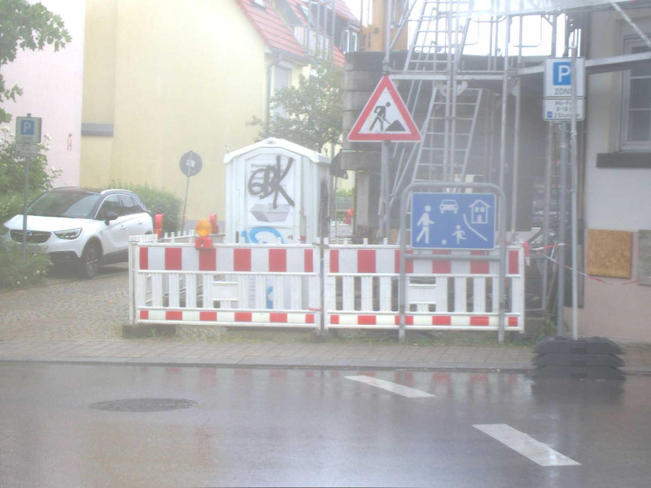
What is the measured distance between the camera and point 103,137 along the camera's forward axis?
1652 inches

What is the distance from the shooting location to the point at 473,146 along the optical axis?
1950 cm

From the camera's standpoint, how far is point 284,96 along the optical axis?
41541mm

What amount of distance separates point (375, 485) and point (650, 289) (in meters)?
7.90

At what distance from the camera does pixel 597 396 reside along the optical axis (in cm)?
1218

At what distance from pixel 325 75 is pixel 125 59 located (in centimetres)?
755

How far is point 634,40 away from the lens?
15490mm

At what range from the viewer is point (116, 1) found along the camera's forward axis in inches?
1689

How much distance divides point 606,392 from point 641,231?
10.7ft

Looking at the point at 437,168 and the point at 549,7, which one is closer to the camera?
the point at 549,7

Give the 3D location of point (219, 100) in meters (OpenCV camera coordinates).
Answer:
(-3.11, -4.21, 40.92)

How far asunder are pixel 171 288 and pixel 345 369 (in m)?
4.85

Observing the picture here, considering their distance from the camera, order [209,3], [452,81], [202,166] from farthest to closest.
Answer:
[209,3] > [202,166] > [452,81]

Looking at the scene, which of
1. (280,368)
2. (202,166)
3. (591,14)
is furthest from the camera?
(202,166)

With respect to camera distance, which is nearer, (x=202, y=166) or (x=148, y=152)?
(x=202, y=166)

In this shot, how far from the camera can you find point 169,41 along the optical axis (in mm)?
41299

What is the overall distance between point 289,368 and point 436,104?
7.03m

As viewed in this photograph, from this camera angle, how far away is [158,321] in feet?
51.0

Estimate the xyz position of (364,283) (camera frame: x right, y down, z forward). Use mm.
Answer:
(514, 523, 18515)

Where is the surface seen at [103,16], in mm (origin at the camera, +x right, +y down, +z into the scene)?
(-6892, -6994, 43066)

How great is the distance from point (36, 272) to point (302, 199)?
777 centimetres

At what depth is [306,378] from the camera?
49.8ft

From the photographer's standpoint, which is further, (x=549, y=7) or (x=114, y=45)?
(x=114, y=45)
